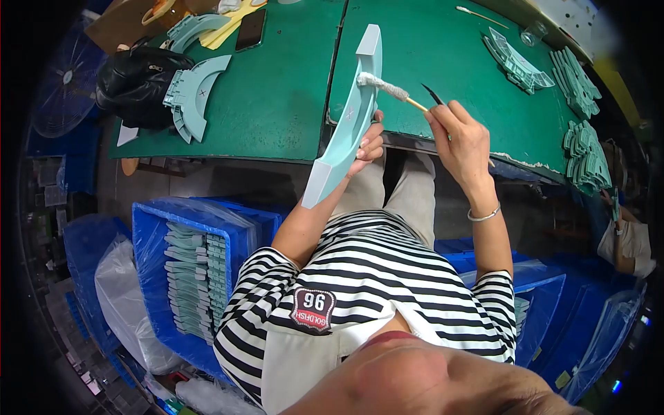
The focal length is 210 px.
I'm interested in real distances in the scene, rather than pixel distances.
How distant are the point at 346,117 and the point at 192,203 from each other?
2.277 feet

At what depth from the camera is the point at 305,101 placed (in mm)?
426

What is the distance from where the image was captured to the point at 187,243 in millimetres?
705

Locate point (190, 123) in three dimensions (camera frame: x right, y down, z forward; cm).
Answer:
(-37.3, -22.0, 40.2)

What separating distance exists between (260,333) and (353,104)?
291mm

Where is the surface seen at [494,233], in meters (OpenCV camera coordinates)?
(0.248, 0.037, 0.274)

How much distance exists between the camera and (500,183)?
0.967 metres

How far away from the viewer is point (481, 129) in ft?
0.711

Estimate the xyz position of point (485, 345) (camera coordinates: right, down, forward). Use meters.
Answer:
(0.176, 0.163, 0.173)

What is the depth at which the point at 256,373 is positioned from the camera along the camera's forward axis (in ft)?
0.459

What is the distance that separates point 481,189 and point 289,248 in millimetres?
330

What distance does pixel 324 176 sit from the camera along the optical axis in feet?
0.796

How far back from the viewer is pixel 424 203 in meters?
0.629

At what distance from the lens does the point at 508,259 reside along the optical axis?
285mm

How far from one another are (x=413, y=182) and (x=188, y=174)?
55.75 inches

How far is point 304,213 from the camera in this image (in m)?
0.370
